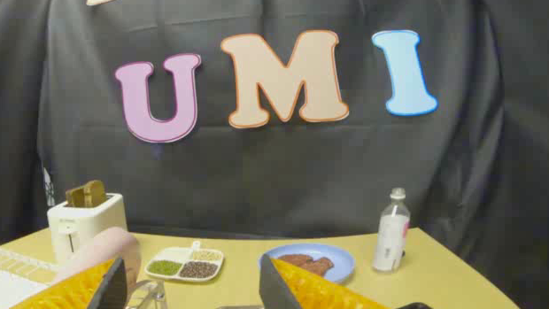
What's the distance from my viewpoint to the spot at pixel (x=238, y=57)?
87.1 centimetres.
Camera distance of the spot at pixel (x=314, y=230)?
86.8 centimetres.
How much distance lies between the spot at pixel (x=35, y=249) and the spot at pixel (x=251, y=33), point to point?
98.1 centimetres.
